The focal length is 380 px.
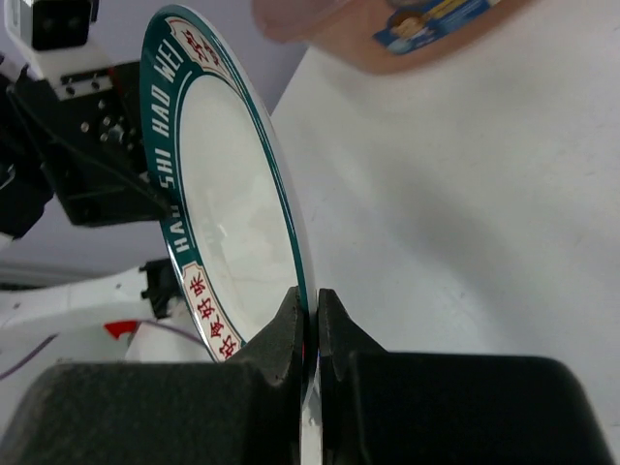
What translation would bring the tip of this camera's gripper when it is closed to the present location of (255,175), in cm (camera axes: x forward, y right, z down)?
(3.5, -2.7, -5.2)

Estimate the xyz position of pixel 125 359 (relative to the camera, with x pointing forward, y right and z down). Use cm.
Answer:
(105.3, -52.8, 34.8)

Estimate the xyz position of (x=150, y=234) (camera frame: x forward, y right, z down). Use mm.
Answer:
(839, -363, 0)

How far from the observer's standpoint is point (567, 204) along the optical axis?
30.7 cm

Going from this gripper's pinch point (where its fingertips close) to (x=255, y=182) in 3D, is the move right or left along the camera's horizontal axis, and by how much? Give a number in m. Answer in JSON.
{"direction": "left", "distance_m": 0.027}

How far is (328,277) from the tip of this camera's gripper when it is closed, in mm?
360

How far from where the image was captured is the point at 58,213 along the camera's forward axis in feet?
2.395

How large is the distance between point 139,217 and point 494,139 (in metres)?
0.322

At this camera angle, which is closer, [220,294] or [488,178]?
[220,294]

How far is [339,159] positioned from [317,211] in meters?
0.080

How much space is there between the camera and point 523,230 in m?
0.329

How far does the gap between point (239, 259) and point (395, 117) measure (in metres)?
0.327

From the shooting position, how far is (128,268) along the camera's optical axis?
87.3 cm

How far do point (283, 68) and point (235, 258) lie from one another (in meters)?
0.571

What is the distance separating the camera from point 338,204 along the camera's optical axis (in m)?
0.520

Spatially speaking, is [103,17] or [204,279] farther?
[103,17]

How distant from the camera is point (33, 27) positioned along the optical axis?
0.245 metres

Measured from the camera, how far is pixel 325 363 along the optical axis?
76 mm

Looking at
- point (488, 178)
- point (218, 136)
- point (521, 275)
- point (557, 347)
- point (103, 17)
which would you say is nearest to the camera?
point (218, 136)

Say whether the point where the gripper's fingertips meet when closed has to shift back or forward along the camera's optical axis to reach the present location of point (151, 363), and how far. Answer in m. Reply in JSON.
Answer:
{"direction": "back", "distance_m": 0.114}

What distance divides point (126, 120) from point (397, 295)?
1.013ft

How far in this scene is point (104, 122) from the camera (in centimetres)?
28.2

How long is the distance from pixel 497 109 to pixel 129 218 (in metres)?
0.343

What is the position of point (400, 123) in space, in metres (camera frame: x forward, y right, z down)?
(0.462, 0.104, -0.135)

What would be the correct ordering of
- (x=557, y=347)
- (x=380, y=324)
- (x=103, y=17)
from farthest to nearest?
(x=103, y=17) > (x=380, y=324) > (x=557, y=347)

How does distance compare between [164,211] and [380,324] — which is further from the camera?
[380,324]

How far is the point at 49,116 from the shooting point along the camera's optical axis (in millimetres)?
236
